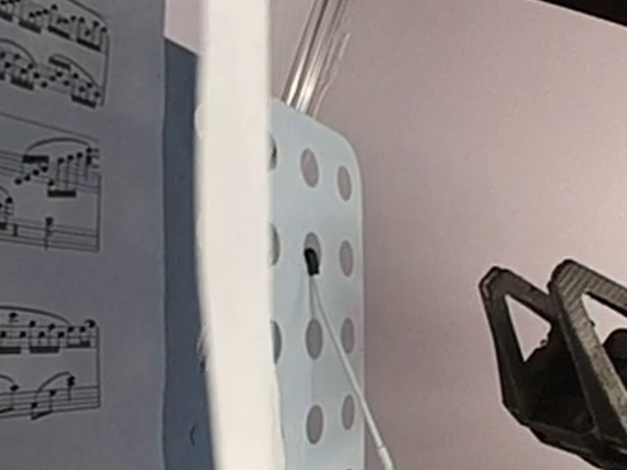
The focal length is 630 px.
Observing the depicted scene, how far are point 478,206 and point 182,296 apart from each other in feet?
2.000

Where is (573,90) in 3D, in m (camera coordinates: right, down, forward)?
(0.315, -0.176, 0.709)

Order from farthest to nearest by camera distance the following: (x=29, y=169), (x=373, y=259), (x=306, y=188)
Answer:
(x=373, y=259) > (x=306, y=188) > (x=29, y=169)

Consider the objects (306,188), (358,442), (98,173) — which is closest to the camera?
(98,173)

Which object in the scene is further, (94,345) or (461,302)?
(461,302)

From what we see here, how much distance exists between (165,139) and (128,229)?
0.136ft

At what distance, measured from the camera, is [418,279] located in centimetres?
81.1

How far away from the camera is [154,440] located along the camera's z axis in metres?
0.190

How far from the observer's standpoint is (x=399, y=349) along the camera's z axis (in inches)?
32.37

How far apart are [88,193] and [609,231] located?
0.656m

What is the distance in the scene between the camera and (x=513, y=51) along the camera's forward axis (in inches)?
29.39

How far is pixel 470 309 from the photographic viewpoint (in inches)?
30.40

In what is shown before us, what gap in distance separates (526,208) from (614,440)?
528 millimetres

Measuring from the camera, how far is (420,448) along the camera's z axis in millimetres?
801

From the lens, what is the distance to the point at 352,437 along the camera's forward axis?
33.9 centimetres

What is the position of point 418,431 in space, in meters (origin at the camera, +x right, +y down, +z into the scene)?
(0.142, 0.259, 0.803)

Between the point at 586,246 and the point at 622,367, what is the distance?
461 millimetres

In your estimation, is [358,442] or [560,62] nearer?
[358,442]

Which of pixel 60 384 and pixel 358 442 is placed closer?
pixel 60 384

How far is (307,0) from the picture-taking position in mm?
834

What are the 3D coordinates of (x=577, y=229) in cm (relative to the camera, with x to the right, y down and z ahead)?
(31.4, -0.9, 70.7)

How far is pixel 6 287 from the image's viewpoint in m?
0.149

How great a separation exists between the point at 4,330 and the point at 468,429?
719mm
